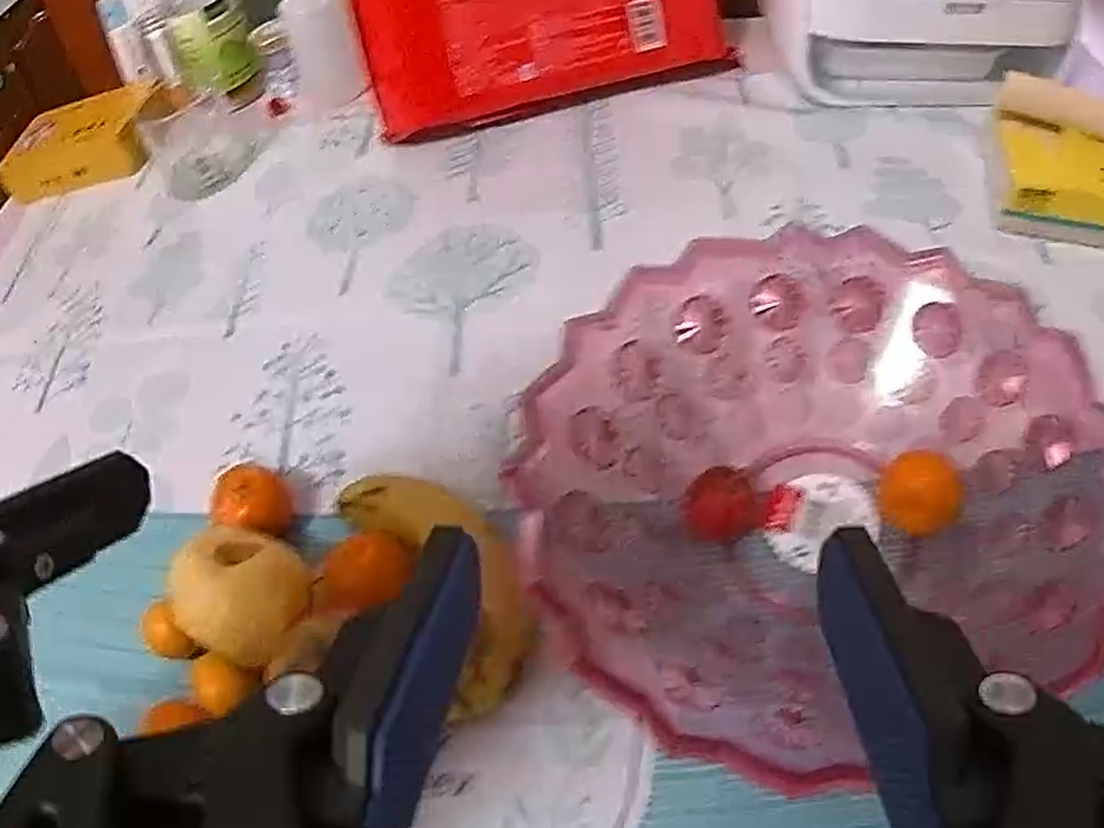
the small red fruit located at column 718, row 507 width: 3.6 cm
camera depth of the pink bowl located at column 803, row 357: 39.9 cm
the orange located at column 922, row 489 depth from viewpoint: 32.8 cm
